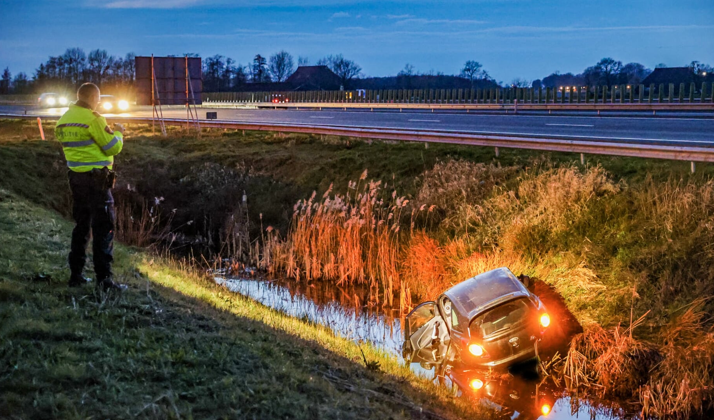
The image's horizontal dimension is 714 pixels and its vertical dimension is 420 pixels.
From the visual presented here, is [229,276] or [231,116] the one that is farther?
[231,116]

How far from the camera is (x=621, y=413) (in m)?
9.24

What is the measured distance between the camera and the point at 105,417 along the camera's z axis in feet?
15.8

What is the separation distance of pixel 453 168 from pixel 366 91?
30907 millimetres

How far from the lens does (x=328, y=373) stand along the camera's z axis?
6.74 m

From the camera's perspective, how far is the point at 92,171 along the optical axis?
300 inches

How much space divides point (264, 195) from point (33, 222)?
29.8 feet

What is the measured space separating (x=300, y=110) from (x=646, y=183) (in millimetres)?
29056

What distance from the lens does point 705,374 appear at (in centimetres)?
874

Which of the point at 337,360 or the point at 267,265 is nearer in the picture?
the point at 337,360

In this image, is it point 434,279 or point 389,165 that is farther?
point 389,165

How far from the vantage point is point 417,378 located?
8.80 meters

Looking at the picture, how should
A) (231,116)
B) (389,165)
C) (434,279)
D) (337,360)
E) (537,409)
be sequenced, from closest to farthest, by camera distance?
(337,360) < (537,409) < (434,279) < (389,165) < (231,116)

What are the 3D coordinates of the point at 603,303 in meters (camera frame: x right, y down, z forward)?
(3.93, 1.49, 11.13)

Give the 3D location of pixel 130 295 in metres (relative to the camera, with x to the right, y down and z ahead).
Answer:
(-2.55, 0.96, 7.86)

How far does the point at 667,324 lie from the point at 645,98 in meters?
22.6

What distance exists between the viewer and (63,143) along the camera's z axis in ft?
25.1

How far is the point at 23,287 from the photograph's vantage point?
299 inches

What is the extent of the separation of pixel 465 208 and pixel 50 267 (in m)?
8.90

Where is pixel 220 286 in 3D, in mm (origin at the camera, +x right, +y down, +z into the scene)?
(-2670, 1487, 13654)

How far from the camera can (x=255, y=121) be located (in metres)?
31.8

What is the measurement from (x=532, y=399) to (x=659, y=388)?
164 cm

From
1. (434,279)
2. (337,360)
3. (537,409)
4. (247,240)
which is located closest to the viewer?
(337,360)
